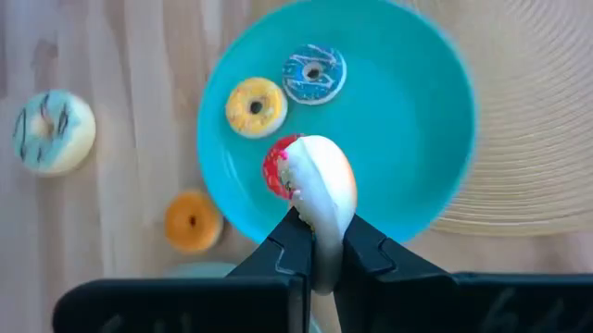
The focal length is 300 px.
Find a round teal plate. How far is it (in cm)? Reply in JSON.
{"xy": [396, 119], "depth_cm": 22.3}
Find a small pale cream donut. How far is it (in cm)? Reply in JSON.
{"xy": [316, 174], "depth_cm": 8.9}
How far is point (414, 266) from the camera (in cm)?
6.1
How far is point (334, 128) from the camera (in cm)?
23.3
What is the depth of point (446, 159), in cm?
20.2
